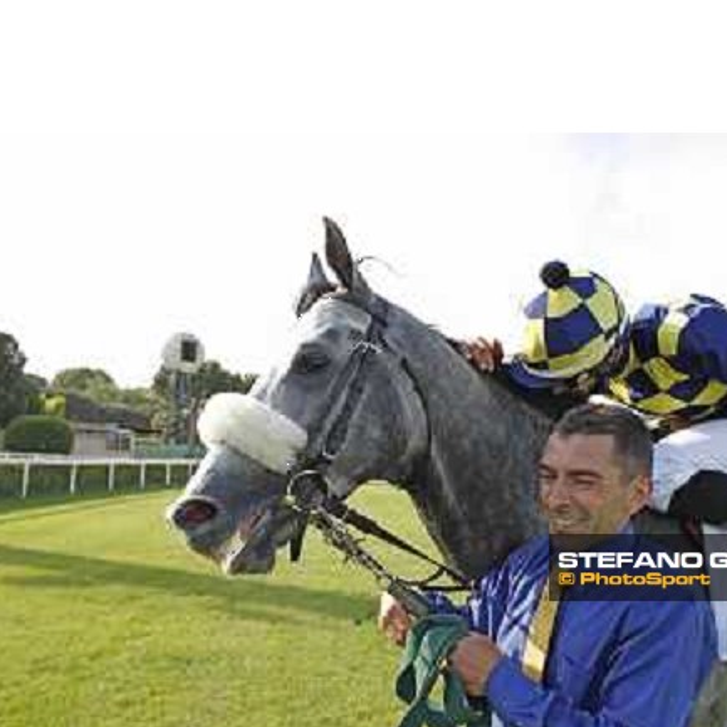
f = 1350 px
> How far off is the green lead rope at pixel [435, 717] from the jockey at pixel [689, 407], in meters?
Approximately 1.01 meters.
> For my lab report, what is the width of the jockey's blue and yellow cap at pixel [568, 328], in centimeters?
Approximately 21 centimeters.
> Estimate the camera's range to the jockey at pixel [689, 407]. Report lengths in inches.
The depth is 126 inches.
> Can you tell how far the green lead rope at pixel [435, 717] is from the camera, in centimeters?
About 273 centimeters from the camera.
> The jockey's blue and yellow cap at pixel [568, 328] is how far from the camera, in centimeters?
Close to 299 centimeters.
